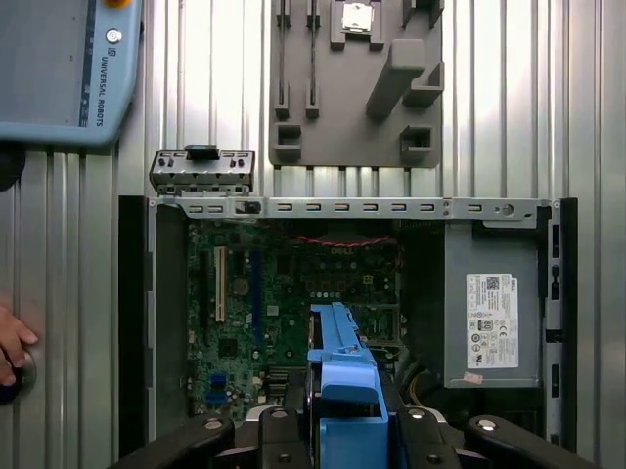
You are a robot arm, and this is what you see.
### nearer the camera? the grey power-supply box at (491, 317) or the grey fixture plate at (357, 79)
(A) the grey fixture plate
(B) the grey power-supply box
B

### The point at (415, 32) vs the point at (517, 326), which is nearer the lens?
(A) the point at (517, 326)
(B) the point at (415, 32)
A

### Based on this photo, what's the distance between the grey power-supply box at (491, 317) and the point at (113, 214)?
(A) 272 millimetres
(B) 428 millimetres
B

